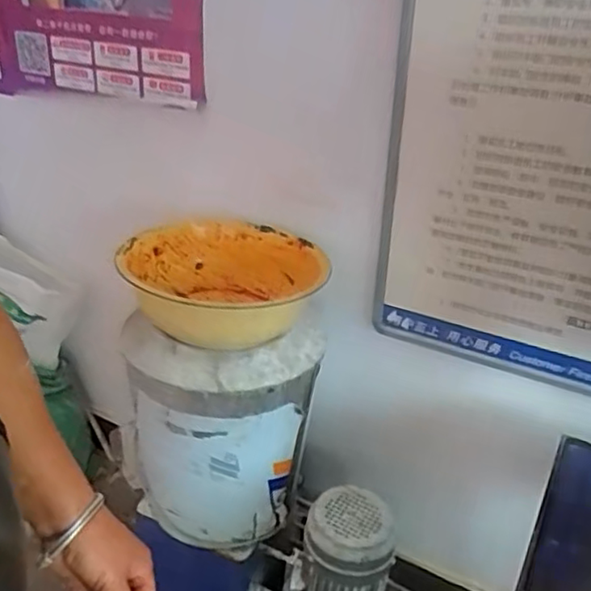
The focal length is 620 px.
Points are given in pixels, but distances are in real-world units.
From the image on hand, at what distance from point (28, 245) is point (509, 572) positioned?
1312mm

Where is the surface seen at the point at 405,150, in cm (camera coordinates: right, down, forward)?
(18.1, -23.7, 101.3)

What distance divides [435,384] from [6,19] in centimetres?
118.1

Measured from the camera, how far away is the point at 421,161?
3.275 ft

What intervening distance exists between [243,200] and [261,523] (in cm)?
65.6

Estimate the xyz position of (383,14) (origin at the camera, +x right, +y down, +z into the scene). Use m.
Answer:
(0.134, -0.426, 0.936)

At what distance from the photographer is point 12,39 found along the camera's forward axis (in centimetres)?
134.2

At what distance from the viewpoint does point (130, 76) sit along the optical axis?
3.989ft

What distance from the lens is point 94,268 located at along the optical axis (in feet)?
4.998

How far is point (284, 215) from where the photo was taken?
126.2 cm

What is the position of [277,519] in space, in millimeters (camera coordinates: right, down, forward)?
(-34, 422, 1167)

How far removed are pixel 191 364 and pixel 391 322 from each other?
0.388 m

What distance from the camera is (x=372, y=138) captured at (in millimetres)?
1072

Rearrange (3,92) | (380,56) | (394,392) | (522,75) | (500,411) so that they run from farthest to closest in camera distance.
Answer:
(3,92) → (394,392) → (500,411) → (380,56) → (522,75)

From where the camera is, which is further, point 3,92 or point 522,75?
point 3,92

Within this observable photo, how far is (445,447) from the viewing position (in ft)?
4.149

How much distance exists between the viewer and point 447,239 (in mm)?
1024

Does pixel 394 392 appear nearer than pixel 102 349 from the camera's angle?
Yes

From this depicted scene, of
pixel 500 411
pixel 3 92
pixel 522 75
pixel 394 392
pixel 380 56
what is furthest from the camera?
pixel 3 92

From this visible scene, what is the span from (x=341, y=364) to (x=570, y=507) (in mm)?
543

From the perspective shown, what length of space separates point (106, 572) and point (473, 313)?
2.427ft

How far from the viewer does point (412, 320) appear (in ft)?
3.685

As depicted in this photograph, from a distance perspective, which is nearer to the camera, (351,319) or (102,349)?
(351,319)
